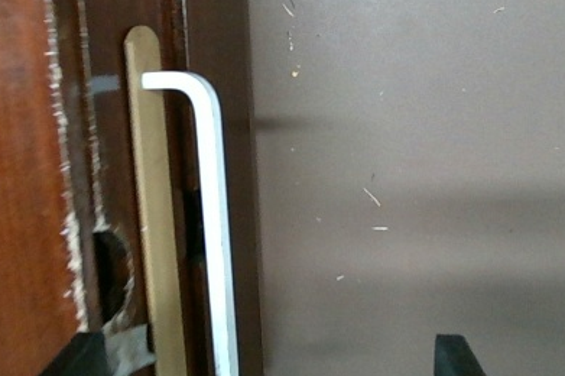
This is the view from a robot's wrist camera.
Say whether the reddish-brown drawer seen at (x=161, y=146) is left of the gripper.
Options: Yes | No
Yes

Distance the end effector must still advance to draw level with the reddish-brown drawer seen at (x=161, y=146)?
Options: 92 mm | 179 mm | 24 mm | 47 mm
92 mm

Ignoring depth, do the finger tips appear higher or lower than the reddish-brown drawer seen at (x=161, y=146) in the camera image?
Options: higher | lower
lower

